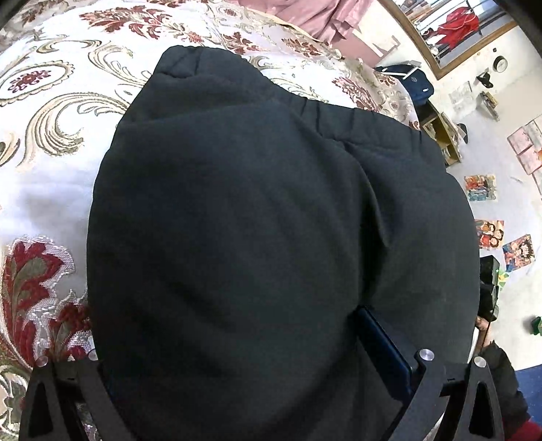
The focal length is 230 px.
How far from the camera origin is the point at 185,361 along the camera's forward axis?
0.07 metres

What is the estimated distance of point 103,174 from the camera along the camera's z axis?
0.09m

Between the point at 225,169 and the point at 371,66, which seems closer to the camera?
the point at 225,169

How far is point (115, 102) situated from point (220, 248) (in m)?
0.14

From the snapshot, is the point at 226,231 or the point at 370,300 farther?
the point at 370,300

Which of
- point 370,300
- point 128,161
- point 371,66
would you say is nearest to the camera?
point 128,161

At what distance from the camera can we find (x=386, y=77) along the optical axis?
2.889 feet

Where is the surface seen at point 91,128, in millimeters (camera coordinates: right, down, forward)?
(-112, -63, 101)

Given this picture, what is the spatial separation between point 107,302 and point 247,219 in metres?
0.07

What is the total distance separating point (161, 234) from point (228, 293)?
3.4cm

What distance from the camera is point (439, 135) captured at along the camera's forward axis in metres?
1.19

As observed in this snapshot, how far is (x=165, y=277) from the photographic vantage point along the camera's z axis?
0.07 metres

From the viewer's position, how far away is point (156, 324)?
2.69 inches

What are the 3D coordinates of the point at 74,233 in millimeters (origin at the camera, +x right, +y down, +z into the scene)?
(-98, 4, 81)

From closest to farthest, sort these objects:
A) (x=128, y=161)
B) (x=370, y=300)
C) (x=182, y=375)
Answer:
(x=182, y=375)
(x=128, y=161)
(x=370, y=300)

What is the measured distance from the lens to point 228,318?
7.6 centimetres

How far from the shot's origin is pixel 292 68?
328mm

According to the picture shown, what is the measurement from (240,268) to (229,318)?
0.064ft

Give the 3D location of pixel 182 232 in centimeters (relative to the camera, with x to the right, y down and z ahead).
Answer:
(-3.3, 0.4, 8.1)

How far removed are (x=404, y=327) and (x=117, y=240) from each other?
0.516 feet

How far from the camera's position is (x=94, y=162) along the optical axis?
0.324 feet

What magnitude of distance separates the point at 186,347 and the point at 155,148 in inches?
3.37
